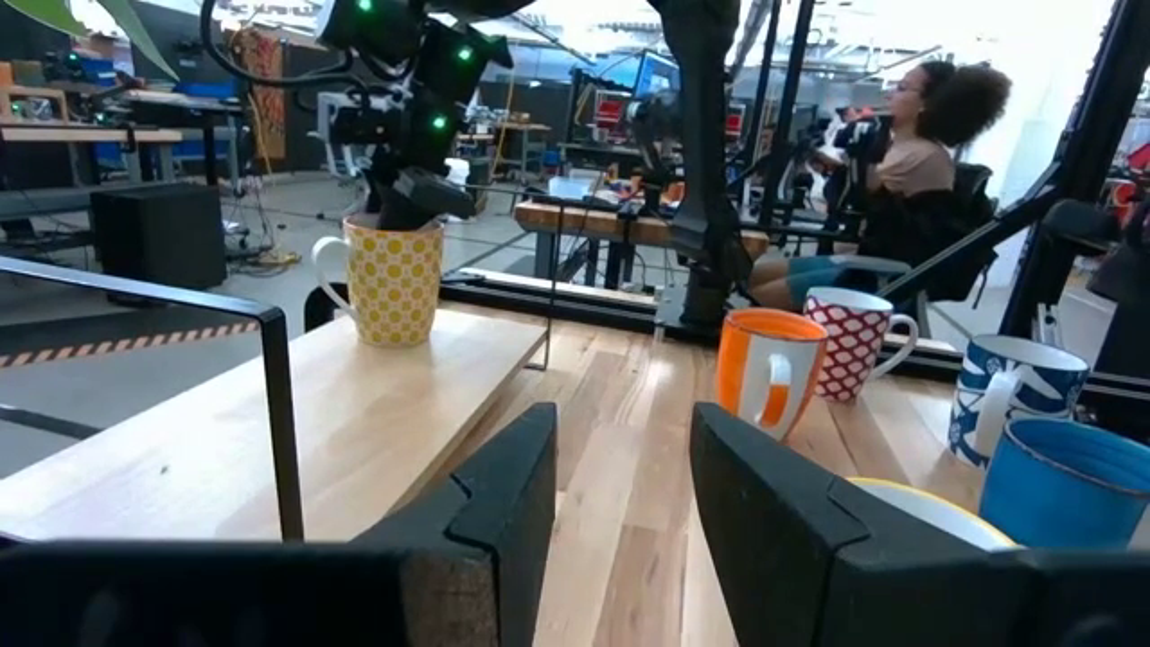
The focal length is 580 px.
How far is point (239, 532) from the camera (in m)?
0.280
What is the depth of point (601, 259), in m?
2.157
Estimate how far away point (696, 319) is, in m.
0.757
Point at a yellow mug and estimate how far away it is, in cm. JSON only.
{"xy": [392, 257], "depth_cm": 50.2}
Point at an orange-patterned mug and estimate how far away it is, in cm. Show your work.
Position in the image: (773, 347)
Opposite edges: (720, 354), (813, 386)
Size in pixels = √((813 - 720)² + (386 - 354)²) = 98 px
Real size ≈ 8.0 cm
Distance from the camera = focal length · real size / size in pixels = 580 · 8.0 / 98 = 47.3 cm
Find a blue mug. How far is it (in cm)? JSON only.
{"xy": [1068, 477], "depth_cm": 30.4}
